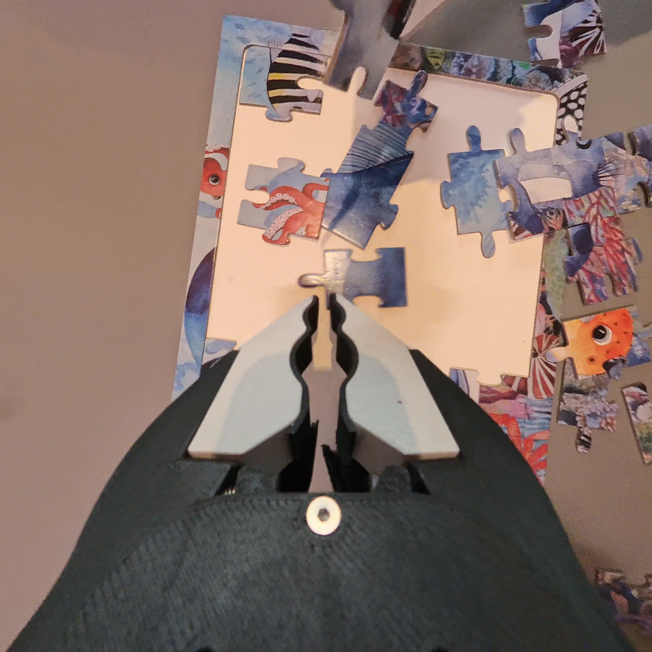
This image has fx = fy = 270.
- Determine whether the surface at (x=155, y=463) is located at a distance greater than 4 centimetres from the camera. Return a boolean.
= true
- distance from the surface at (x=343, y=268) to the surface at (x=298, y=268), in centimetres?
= 2.6
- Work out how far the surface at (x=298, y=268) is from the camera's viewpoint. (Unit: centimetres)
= 15.7
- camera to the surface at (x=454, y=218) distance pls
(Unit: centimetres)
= 16.1
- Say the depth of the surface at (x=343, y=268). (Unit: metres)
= 0.158
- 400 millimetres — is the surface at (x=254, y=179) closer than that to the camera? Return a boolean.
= true
